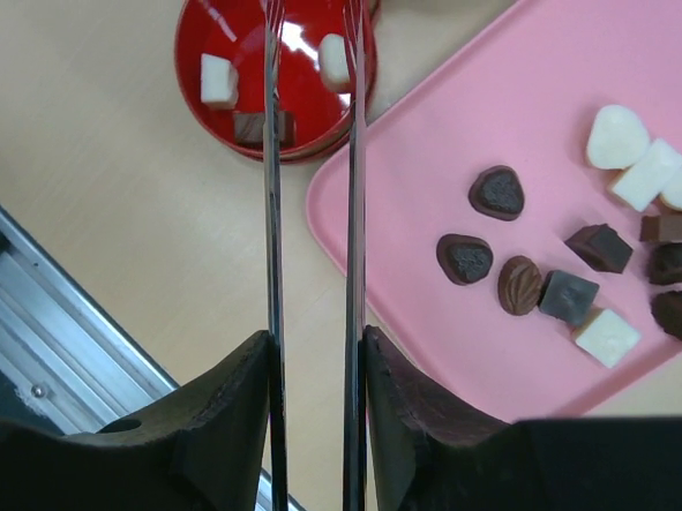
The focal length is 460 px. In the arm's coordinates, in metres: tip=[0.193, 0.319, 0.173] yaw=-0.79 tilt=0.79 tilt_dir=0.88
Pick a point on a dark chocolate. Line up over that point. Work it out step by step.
Dark chocolate: at (464, 256)
Spot straight below the gripper: (348, 290)
Error right in the image ≈ 0.068 m
Error up in the image ≈ 0.022 m
Image right, in the arm's axes = (cos(yaw), sin(yaw)) = (cos(-0.79), sin(-0.79)) = (0.704, -0.710)
Image up, in the arm's axes = (-sin(yaw), cos(yaw)) = (0.710, 0.704)
Move = error right * image right + error up * image up = 0.068 * (0.704, -0.710) + 0.022 * (0.710, 0.704) = (0.063, -0.033) m
Goal = tip + move = (0.193, 0.319) + (0.063, -0.033) = (0.256, 0.286) m
Distance to move = sqrt(0.063^2 + (-0.033)^2) = 0.071 m
Lined up to begin with (within 0.02 m)? 0.071 >= 0.02, so no
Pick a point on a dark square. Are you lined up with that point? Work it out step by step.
Dark square: at (569, 294)
Spot straight below the gripper: (348, 290)
Error right in the image ≈ 0.127 m
Error up in the image ≈ 0.001 m
Image right, in the arm's axes = (cos(yaw), sin(yaw)) = (cos(-0.79), sin(-0.79)) = (0.704, -0.710)
Image up, in the arm's axes = (-sin(yaw), cos(yaw)) = (0.710, 0.704)
Move = error right * image right + error up * image up = 0.127 * (0.704, -0.710) + 0.001 * (0.710, 0.704) = (0.090, -0.089) m
Goal = tip + move = (0.193, 0.319) + (0.090, -0.089) = (0.283, 0.230) m
Distance to move = sqrt(0.090^2 + (-0.089)^2) = 0.127 m
Lined up (within 0.02 m)? 0.127 >= 0.02, so no
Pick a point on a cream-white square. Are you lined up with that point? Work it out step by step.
Cream-white square: at (607, 337)
Spot straight below the gripper: (348, 290)
Error right in the image ≈ 0.151 m
Error up in the image ≈ -0.024 m
Image right, in the arm's axes = (cos(yaw), sin(yaw)) = (cos(-0.79), sin(-0.79)) = (0.704, -0.710)
Image up, in the arm's axes = (-sin(yaw), cos(yaw)) = (0.710, 0.704)
Move = error right * image right + error up * image up = 0.151 * (0.704, -0.710) + (-0.024) * (0.710, 0.704) = (0.089, -0.124) m
Goal = tip + move = (0.193, 0.319) + (0.089, -0.124) = (0.282, 0.195) m
Distance to move = sqrt(0.089^2 + (-0.124)^2) = 0.153 m
Lined up (within 0.02 m)? 0.153 >= 0.02, so no
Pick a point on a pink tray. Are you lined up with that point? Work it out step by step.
Pink tray: at (515, 100)
Spot straight below the gripper: (348, 290)
Error right in the image ≈ 0.098 m
Error up in the image ≈ 0.112 m
Image right, in the arm's axes = (cos(yaw), sin(yaw)) = (cos(-0.79), sin(-0.79)) = (0.704, -0.710)
Image up, in the arm's axes = (-sin(yaw), cos(yaw)) = (0.710, 0.704)
Move = error right * image right + error up * image up = 0.098 * (0.704, -0.710) + 0.112 * (0.710, 0.704) = (0.149, 0.009) m
Goal = tip + move = (0.193, 0.319) + (0.149, 0.009) = (0.342, 0.328) m
Distance to move = sqrt(0.149^2 + 0.009^2) = 0.149 m
Lined up (within 0.02 m)? 0.149 >= 0.02, so no
